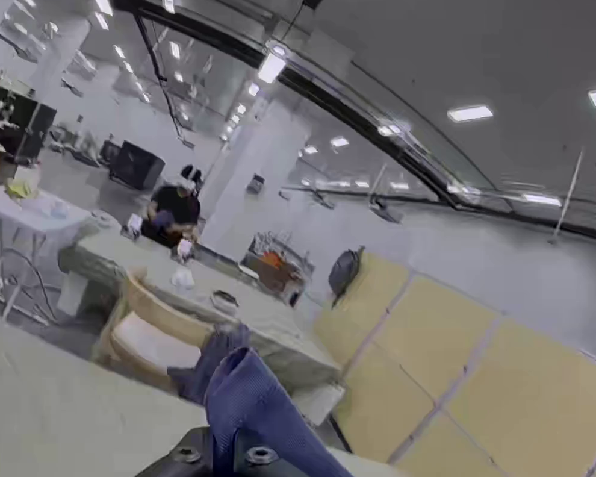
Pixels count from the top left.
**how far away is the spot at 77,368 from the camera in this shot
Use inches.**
around 32.2 in

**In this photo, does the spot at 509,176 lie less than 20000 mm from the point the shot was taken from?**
yes

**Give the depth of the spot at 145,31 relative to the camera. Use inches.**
around 242.6 in

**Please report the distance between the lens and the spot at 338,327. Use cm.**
around 319.7 cm

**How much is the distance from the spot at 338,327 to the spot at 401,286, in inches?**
around 30.7 in

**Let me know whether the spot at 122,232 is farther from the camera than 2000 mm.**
yes

